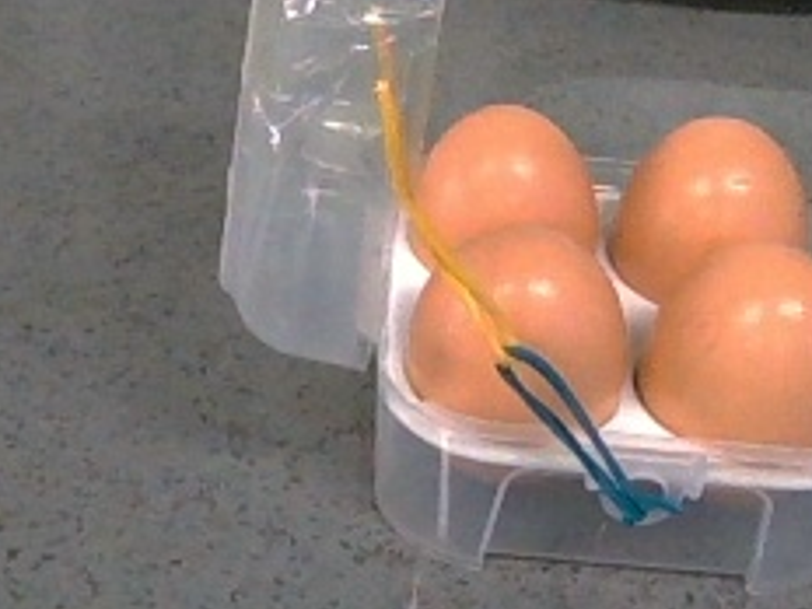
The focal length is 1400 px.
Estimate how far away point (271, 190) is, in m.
0.236
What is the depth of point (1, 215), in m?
0.373
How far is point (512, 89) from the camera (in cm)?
45.4
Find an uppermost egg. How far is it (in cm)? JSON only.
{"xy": [712, 187], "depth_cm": 28.9}
